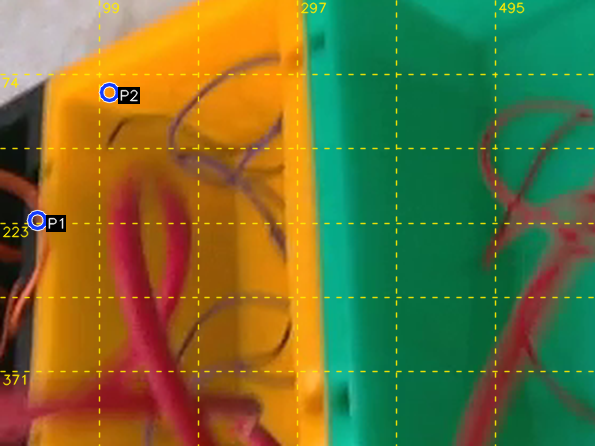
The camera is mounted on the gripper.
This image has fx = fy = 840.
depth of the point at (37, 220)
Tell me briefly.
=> Close to 299 mm.
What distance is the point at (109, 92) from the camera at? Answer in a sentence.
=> Its depth is about 300 mm.
